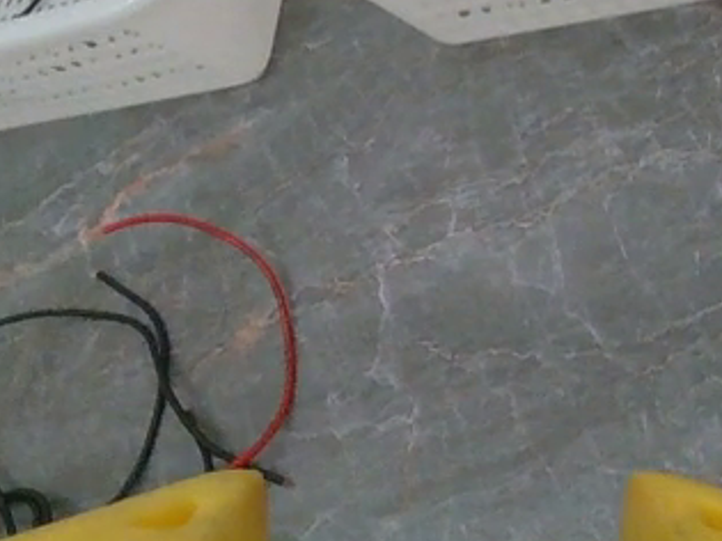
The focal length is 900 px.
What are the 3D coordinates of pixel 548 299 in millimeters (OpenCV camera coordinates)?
(67, 10, 316)

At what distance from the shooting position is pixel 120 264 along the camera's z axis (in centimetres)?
42.3

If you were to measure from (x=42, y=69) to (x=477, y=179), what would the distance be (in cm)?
19.8

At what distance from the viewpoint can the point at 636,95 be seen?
0.329m

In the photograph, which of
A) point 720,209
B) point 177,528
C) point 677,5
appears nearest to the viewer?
point 177,528

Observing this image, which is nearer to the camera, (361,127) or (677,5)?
(677,5)

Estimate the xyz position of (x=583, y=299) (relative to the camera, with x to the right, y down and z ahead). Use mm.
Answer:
(78, 10, 310)

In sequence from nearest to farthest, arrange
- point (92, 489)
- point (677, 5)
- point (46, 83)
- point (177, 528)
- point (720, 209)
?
point (177, 528), point (720, 209), point (677, 5), point (92, 489), point (46, 83)

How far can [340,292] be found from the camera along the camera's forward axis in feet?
1.179

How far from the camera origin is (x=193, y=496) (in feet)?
0.286

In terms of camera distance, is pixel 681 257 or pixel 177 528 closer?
pixel 177 528

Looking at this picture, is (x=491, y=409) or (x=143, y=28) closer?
(x=491, y=409)

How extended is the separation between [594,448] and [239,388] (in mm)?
144

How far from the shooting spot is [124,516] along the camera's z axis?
3.28 inches

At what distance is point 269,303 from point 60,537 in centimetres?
29.5

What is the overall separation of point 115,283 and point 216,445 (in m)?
0.103

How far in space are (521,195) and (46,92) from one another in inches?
9.15

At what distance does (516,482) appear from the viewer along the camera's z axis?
298 mm

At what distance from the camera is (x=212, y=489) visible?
0.088m

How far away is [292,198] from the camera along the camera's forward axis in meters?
0.390

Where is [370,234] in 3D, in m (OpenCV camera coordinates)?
(0.004, -0.015, 0.363)

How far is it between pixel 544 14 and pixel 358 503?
7.61 inches

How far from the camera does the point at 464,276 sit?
13.22 inches
